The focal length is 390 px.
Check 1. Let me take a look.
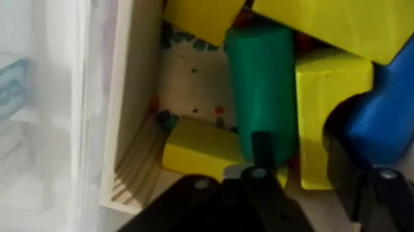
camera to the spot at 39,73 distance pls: 8.2 inches
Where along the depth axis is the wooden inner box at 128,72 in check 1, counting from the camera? 5.3 inches
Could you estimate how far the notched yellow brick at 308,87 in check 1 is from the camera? 6.1 inches
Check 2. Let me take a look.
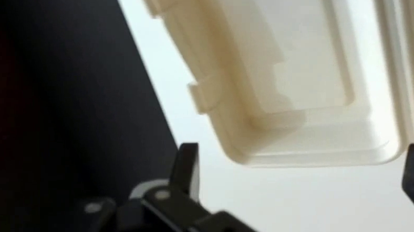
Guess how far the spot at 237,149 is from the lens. 13.0 inches
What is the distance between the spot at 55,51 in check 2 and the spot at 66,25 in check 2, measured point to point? 3.1 inches
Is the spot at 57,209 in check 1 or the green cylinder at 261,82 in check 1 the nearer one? the green cylinder at 261,82 in check 1
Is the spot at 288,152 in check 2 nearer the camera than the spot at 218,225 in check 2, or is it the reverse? the spot at 218,225 in check 2
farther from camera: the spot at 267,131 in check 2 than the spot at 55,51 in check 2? no
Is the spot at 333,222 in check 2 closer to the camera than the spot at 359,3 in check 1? no
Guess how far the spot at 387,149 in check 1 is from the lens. 6.5 inches
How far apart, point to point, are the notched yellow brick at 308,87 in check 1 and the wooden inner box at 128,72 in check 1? 2.8 inches
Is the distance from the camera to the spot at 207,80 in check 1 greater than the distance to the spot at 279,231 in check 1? yes
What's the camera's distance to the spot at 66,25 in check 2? 28.2 inches
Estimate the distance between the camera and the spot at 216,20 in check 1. 6.5 inches
